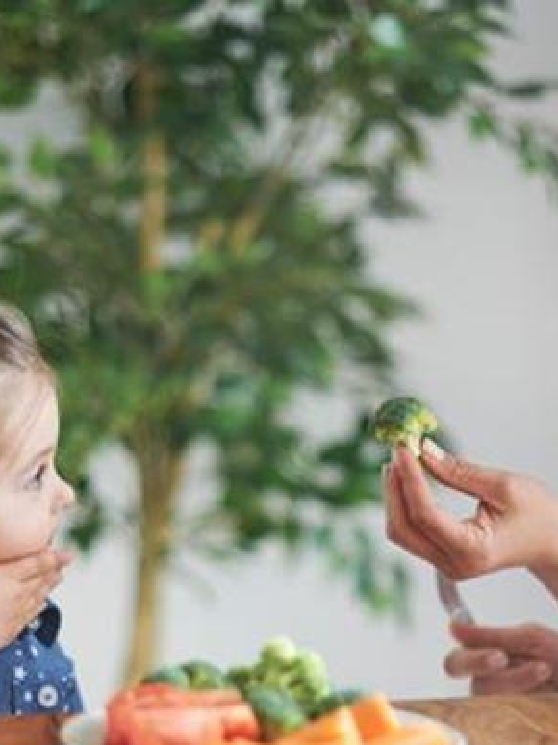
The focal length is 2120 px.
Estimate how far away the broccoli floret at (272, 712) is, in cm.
125.3
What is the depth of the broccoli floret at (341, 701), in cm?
128.8
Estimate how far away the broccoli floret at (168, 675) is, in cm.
128.8
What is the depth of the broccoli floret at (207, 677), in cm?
129.5
